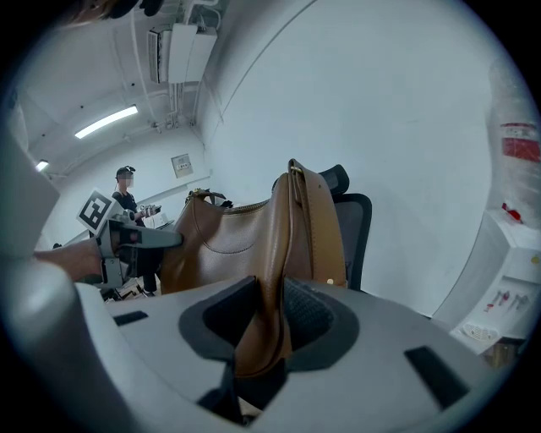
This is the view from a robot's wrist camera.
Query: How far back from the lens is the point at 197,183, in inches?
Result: 118.4 inches
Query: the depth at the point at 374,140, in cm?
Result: 45.1 centimetres
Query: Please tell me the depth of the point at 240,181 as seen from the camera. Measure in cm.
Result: 179.7 centimetres
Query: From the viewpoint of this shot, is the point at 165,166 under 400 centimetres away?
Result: Yes
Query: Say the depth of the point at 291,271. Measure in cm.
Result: 10.5 centimetres
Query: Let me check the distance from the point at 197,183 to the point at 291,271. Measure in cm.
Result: 360.4 centimetres
